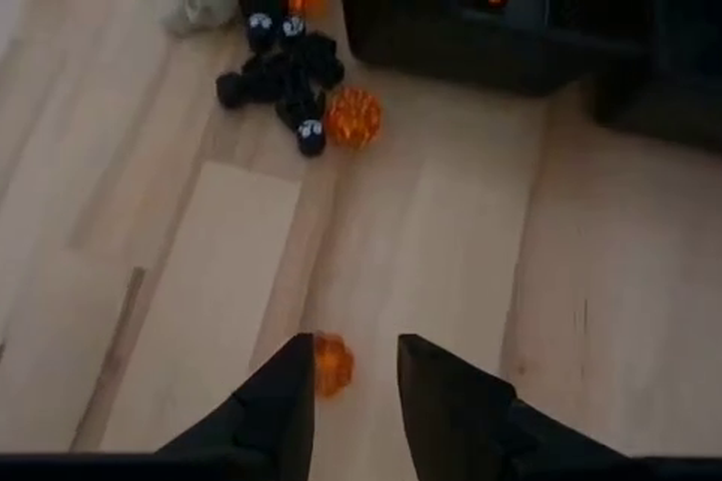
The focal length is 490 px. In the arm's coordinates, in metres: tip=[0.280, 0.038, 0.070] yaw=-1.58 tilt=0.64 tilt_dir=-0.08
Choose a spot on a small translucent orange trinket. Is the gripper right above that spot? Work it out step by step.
Small translucent orange trinket: at (331, 352)
Where the gripper would land: (342, 382)
Offset right in the picture ≈ -0.004 m
Offset up in the picture ≈ 0.011 m
Picture right, in the arm's axes = (cos(yaw), sin(yaw)) = (cos(-1.58), sin(-1.58)) = (-0.009, -1.000)
Picture up, in the arm's axes = (-sin(yaw), cos(yaw)) = (1.000, -0.009)
Move = offset right * picture right + offset up * picture up = -0.004 * (-0.009, -1.000) + 0.011 * (1.000, -0.009) = (0.011, 0.004) m
Target = tip + move = (0.280, 0.038) + (0.011, 0.004) = (0.291, 0.042) m
Distance to move = sqrt(0.011^2 + 0.004^2) = 0.012 m
Lined up (within 0.02 m)? 0.012 < 0.02, so yes
